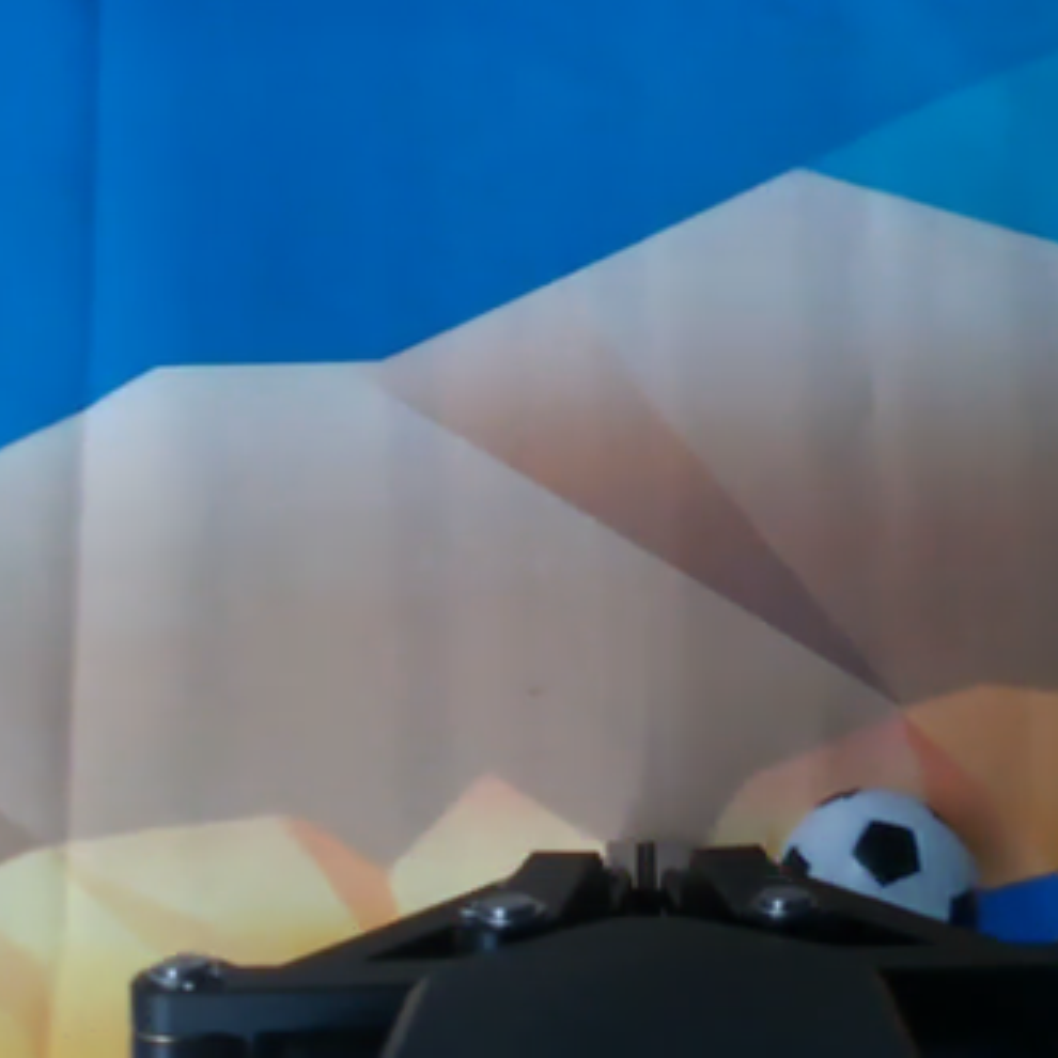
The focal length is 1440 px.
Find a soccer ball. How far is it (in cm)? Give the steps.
Pixel: (873, 844)
Edge pixels: (806, 821), (974, 874)
Size in pixels = sqrt((974 - 806)^2 + (874 - 821)^2) = 176 px
True size: about 3.0 cm
Depth = focal length * true size / size in pixels = 1440 * 3.0 / 176 = 24.5 cm
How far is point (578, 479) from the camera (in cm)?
27.9
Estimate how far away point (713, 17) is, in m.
0.29
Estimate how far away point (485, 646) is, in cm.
27.6
